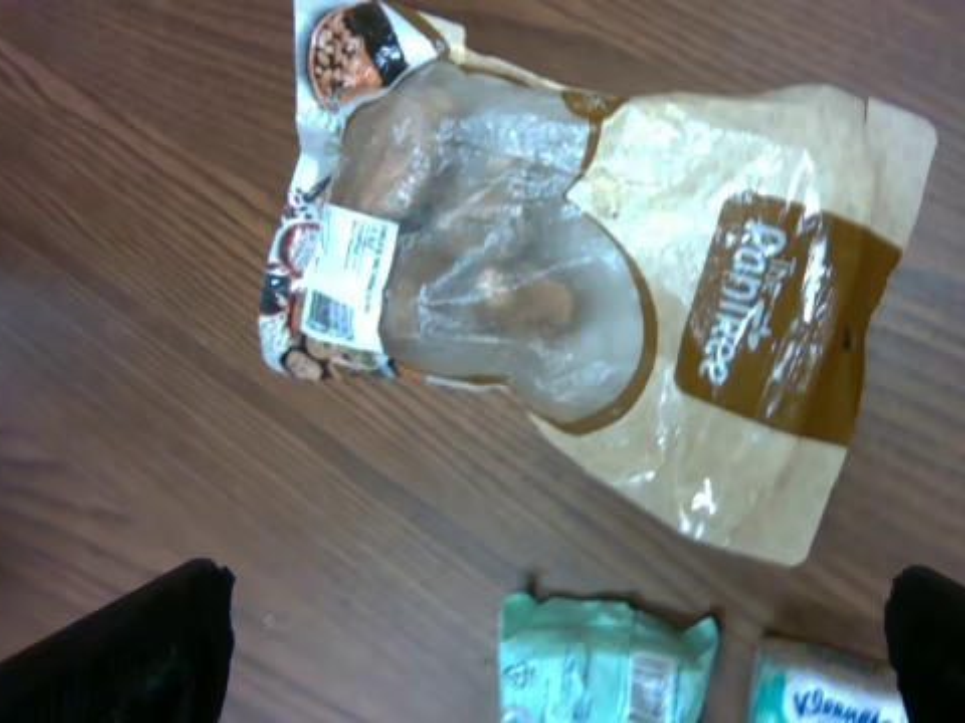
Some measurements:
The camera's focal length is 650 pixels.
Is the green packet at (602,665) less than 400mm from the gripper's fingertips?
Options: Yes | No
Yes
